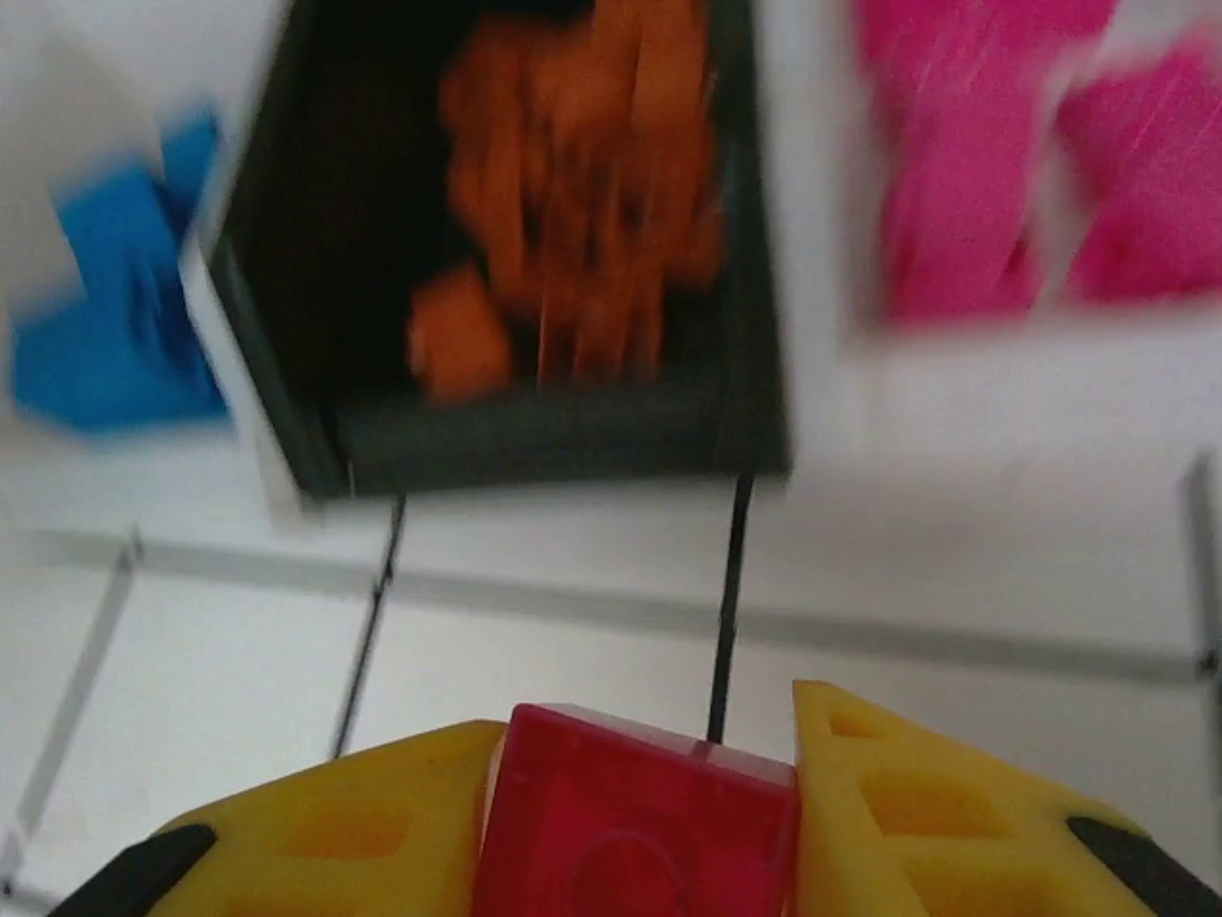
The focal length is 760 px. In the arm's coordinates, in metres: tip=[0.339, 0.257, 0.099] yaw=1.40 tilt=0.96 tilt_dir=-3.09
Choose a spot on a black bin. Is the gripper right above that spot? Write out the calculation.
Black bin: pixel (556, 451)
Where the gripper would land: (627, 745)
Offset right in the image ≈ -0.029 m
Offset up in the image ≈ 0.067 m
Image right, in the arm's axes = (cos(yaw), sin(yaw)) = (cos(1.40), sin(1.40)) = (0.170, 0.985)
Image up, in the arm's axes = (-sin(yaw), cos(yaw)) = (-0.985, 0.170)
Move = offset right × image right + offset up × image up = -0.029 × (0.170, 0.985) + 0.067 × (-0.985, 0.170) = (-0.071, -0.017) m
New position = tip + move = (0.339, 0.257) + (-0.071, -0.017) = (0.268, 0.240) m
Distance to move = √((-0.071)² + (-0.017)²) = 0.073 m
Lined up (within 0.02 m)? 0.073 ≥ 0.02, so no
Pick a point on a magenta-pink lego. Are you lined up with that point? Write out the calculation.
Magenta-pink lego: pixel (959, 220)
Where the gripper would land: (627, 745)
Offset right in the image ≈ 0.060 m
Offset up in the image ≈ 0.098 m
Image right, in the arm's axes = (cos(yaw), sin(yaw)) = (cos(1.40), sin(1.40)) = (0.170, 0.985)
Image up, in the arm's axes = (-sin(yaw), cos(yaw)) = (-0.985, 0.170)
Move = offset right × image right + offset up × image up = 0.060 × (0.170, 0.985) + 0.098 × (-0.985, 0.170) = (-0.086, 0.076) m
New position = tip + move = (0.339, 0.257) + (-0.086, 0.076) = (0.253, 0.333) m
Distance to move = √((-0.086)² + 0.076²) = 0.115 m
Lined up (within 0.02 m)? 0.115 ≥ 0.02, so no
